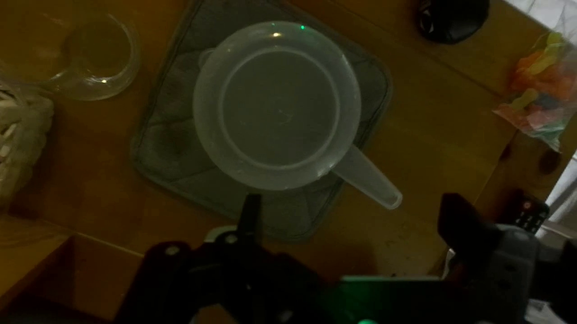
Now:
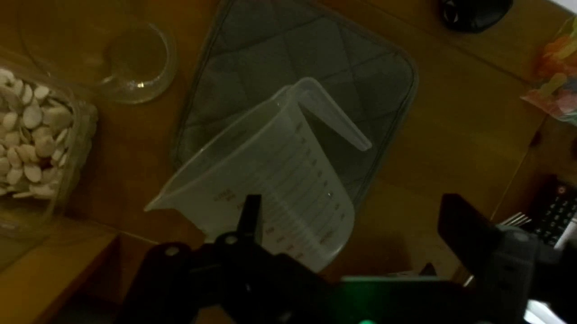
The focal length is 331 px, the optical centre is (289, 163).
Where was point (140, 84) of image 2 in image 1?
[101, 80]
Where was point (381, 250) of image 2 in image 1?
[349, 259]
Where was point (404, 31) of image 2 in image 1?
[380, 39]
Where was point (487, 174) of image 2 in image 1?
[457, 187]
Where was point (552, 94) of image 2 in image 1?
[524, 109]
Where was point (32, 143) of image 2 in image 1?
out of view
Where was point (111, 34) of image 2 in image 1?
[69, 24]
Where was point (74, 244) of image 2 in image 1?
[22, 247]
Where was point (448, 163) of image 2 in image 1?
[419, 174]
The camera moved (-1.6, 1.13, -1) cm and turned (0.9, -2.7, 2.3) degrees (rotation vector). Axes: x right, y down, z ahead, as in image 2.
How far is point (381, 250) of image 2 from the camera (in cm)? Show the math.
In image 1: (349, 259)
Lens distortion: small
With the camera's turn undone = (349, 259) rotated by (-0.9, 2.7, -2.3) degrees = (370, 263)
Parallax in y = 263 − 250 = 13 px
Pixels from centre = 263 − 163 = 100 px
Depth = (focal length × move down − pixels from centre × move ahead) ÷ parallax = (331 × 1.13 − 100 × (-1)) ÷ 13 = (374.03 − (-100)) ÷ 13 = 474.03 ÷ 13 = 36.5 cm
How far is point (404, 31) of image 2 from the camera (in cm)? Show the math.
In image 1: (380, 39)
Lens distortion: small
With the camera's turn undone = (380, 39) rotated by (-0.9, 2.7, -2.3) degrees = (391, 39)
Parallax in x = 391 − 404 = -13 px
Pixels from centre = 391 − 289 = 102 px
Depth = (focal length × move right − pixels from centre × move ahead) ÷ parallax = (331 × (-1.6) − 102 × (-1)) ÷ (-13) = (-529.6 − (-102)) ÷ (-13) = -427.6 ÷ (-13) = 32.9 cm
